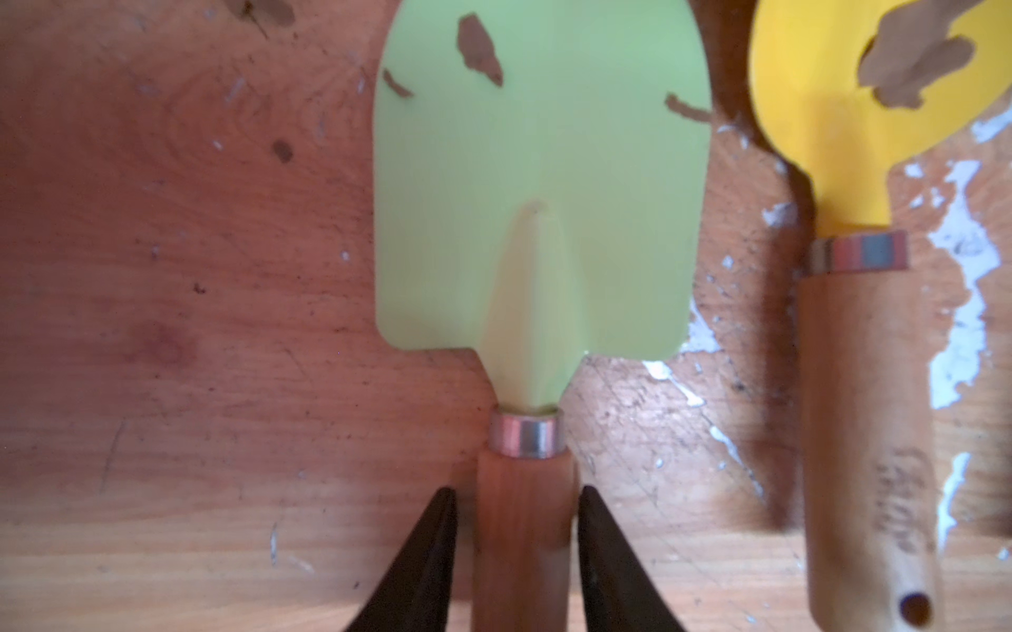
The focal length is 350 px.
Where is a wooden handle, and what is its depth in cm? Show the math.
Pixel: (525, 488)
Edge pixels: (475, 539), (570, 543)
Span in pixels = √((570 - 475)² + (543 - 539)²) = 95 px
Actual span ≈ 2.2 cm
Depth = focal length × actual span / span in pixels = 350 × 2.2 / 95 = 8.1 cm
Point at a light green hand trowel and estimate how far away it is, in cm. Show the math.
Pixel: (543, 130)
Edge pixels: (376, 315), (688, 315)
Span in pixels = 688 - 376 = 312 px
Actual span ≈ 7.8 cm
Depth = focal length × actual span / span in pixels = 350 × 7.8 / 312 = 8.8 cm
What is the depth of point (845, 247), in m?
0.079
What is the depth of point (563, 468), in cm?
8.1
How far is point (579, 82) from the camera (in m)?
0.080
